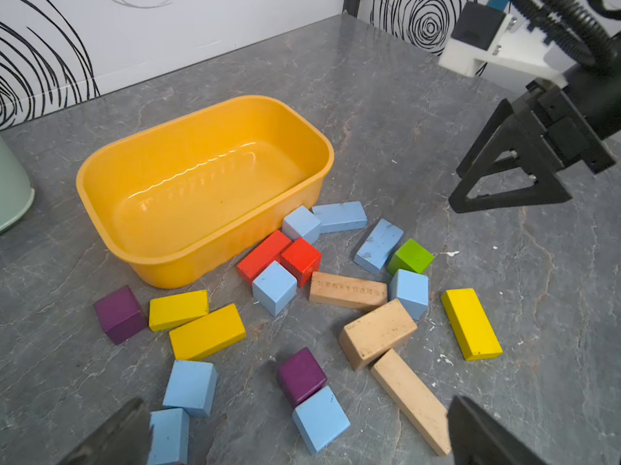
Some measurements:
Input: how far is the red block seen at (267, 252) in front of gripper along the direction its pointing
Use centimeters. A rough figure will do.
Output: 22
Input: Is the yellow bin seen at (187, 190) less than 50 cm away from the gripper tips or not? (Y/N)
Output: Y
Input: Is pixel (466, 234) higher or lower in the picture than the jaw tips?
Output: higher
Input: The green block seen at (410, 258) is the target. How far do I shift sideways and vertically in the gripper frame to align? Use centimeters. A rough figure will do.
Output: right: 11, then down: 8
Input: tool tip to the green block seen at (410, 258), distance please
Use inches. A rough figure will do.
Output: 10
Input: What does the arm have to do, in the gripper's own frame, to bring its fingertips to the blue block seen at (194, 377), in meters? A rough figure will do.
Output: left: 0.08, then down: 0.12, then forward: 0.10
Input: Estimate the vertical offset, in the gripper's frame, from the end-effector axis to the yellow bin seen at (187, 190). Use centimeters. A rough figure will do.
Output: down: 6
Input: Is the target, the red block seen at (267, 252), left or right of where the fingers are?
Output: left
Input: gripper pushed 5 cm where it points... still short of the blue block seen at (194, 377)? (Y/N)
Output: Y
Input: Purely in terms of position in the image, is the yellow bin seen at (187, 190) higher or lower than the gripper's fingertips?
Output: higher
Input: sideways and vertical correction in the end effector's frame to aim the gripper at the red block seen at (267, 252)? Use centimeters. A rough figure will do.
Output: left: 3, then down: 9
